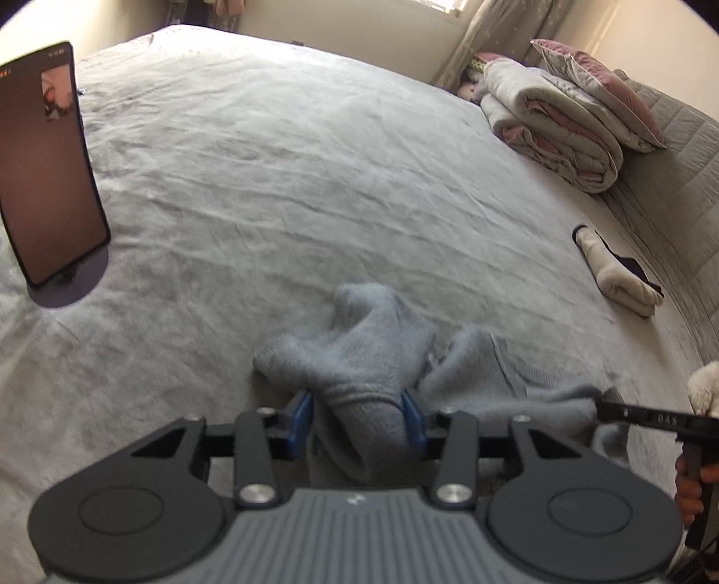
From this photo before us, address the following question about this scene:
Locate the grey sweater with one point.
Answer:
[359,359]

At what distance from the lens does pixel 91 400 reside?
0.156 m

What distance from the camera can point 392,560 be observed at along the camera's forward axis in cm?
4.3

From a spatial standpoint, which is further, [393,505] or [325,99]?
[325,99]

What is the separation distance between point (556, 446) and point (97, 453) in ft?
0.723

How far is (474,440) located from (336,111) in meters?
0.656

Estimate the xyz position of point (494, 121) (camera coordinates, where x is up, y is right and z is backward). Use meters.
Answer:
(0.656, 0.469, -0.920)

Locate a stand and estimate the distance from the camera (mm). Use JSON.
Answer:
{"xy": [84, 283], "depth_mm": 202}

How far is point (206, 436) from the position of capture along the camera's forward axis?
0.086 metres

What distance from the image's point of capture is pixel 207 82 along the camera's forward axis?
20.46 inches

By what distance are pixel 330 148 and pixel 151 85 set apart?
439 mm

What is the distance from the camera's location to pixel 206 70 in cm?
58.0

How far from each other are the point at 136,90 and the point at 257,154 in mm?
380

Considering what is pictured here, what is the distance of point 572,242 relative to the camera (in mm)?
561

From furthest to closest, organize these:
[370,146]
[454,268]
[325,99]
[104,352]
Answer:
[325,99]
[370,146]
[454,268]
[104,352]

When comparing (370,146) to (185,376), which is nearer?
(185,376)

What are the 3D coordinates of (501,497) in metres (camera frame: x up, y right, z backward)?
(-0.037, 0.030, -0.056)

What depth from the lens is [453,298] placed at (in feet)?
1.051

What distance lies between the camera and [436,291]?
1.043ft
